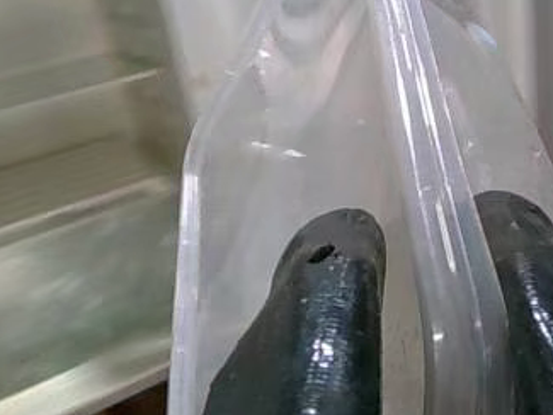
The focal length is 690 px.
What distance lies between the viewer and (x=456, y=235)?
0.077m

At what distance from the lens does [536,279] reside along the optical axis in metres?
0.067

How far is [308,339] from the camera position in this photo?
6.4 cm

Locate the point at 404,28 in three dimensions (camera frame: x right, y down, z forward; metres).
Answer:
(0.019, -0.027, 0.102)

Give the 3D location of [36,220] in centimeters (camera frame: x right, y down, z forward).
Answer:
(-31.2, 1.5, 97.1)

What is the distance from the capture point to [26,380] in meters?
1.042

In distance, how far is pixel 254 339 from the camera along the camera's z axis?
0.070 m

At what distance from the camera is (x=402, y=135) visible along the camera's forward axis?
0.292 feet

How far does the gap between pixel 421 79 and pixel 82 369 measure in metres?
1.032

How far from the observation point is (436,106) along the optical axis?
9.1 cm

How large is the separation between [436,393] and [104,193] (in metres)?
0.974

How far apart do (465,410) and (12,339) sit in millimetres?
1038

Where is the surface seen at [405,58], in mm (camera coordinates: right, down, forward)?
(19, -22, 98)

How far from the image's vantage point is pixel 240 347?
0.233 feet

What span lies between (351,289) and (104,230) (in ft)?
3.188

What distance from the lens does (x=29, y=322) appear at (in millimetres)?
1024
